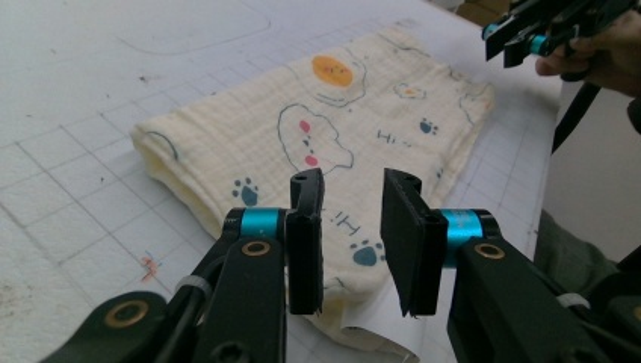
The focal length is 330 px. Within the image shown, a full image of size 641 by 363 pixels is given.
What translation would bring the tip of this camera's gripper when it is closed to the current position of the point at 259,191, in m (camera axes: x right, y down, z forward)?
(-0.042, -0.001, 0.059)

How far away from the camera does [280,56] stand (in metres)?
0.289

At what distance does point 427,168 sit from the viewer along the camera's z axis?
0.752 ft

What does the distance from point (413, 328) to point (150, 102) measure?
19.2 centimetres

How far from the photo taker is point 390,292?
0.469 feet

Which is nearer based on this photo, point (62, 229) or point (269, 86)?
point (62, 229)

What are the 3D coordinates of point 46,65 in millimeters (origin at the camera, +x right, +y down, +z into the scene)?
(-166, -70, 197)

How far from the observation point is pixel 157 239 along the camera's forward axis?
141mm

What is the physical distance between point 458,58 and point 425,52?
0.063m

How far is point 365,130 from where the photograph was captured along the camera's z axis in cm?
24.2

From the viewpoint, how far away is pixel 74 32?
8.99 inches

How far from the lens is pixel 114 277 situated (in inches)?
4.91

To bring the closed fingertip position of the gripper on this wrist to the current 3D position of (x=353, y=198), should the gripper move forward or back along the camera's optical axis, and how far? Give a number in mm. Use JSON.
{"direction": "forward", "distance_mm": 76}

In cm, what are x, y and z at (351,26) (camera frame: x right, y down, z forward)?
(3.8, -18.1, 38.4)

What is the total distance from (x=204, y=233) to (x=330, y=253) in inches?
2.27

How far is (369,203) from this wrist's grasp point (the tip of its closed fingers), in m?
0.080

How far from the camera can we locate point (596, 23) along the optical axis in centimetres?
27.2

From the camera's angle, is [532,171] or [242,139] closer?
[242,139]

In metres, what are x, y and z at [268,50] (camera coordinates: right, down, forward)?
(-0.045, -0.115, 0.290)

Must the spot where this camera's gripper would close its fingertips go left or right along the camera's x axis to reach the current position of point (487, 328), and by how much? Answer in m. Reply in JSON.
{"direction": "right", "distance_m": 0.019}

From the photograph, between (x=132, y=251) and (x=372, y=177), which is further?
(x=372, y=177)

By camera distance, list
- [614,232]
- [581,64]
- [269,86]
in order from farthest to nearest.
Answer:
[614,232] → [581,64] → [269,86]

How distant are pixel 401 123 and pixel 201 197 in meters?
0.173

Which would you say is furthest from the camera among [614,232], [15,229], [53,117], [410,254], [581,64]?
[614,232]

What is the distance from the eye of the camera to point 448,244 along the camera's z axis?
0.249 ft

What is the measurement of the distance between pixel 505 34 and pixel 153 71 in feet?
1.071

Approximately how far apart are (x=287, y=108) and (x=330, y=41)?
0.151m
